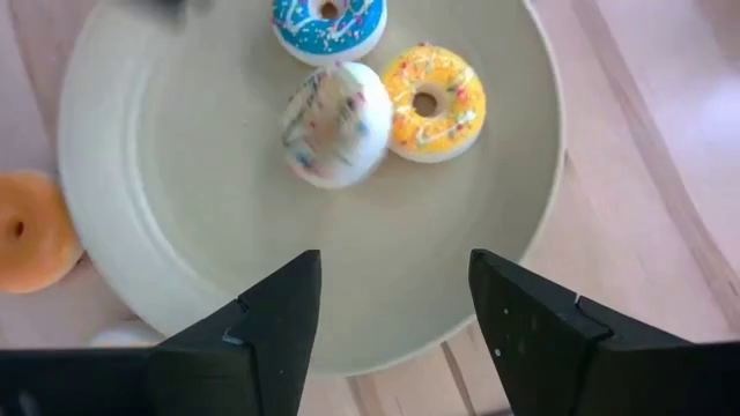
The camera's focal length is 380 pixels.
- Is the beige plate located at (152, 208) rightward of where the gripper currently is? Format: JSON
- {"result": false}
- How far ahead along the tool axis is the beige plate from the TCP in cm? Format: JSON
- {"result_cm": 5.2}
